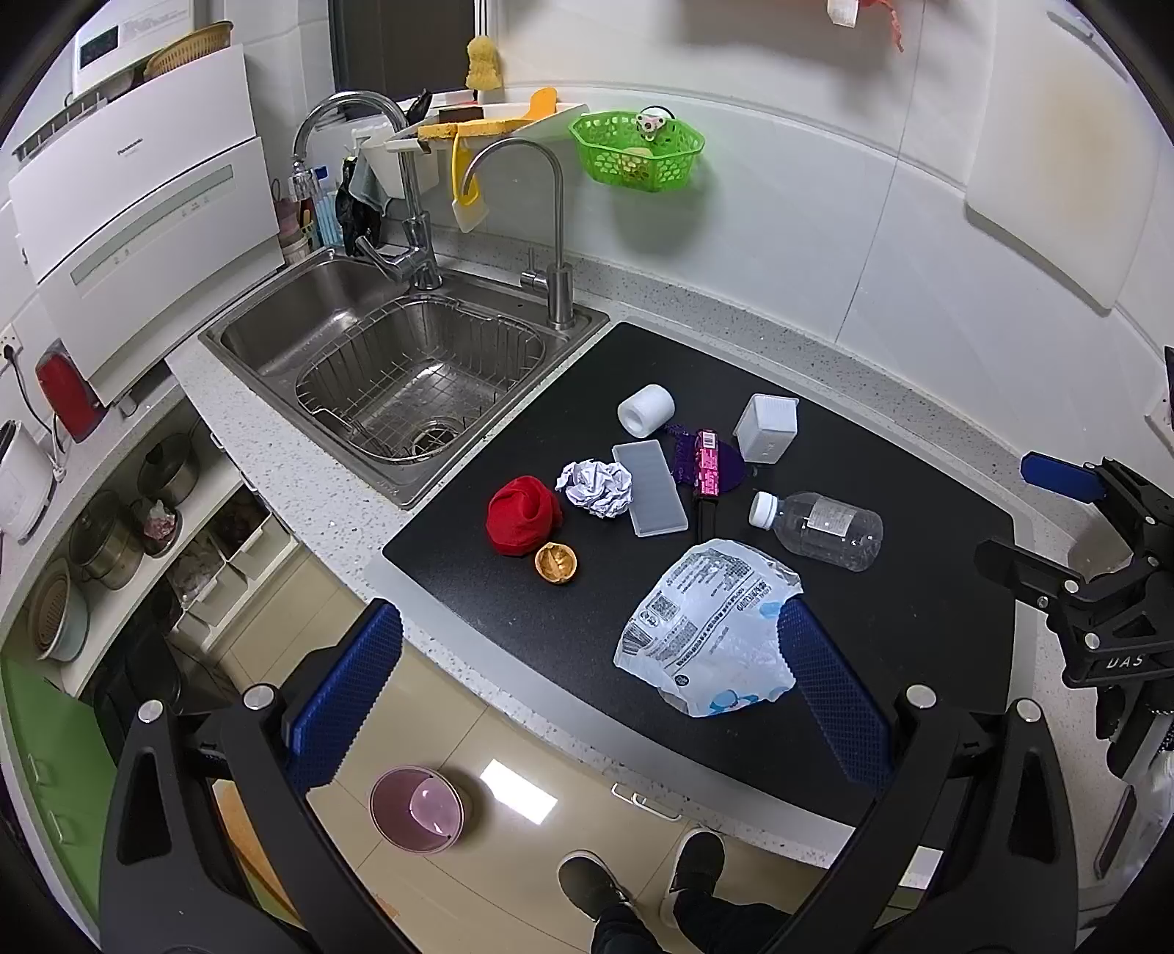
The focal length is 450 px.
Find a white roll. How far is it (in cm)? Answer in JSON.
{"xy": [646, 409], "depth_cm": 45.4}
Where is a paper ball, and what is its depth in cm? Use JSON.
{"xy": [596, 489], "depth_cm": 39.2}
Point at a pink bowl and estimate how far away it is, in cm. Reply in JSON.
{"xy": [417, 808], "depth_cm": 79.2}
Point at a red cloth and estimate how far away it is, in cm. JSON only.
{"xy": [522, 514], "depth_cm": 34.9}
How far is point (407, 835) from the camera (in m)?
0.711
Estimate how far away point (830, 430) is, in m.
0.500
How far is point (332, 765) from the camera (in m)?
0.068
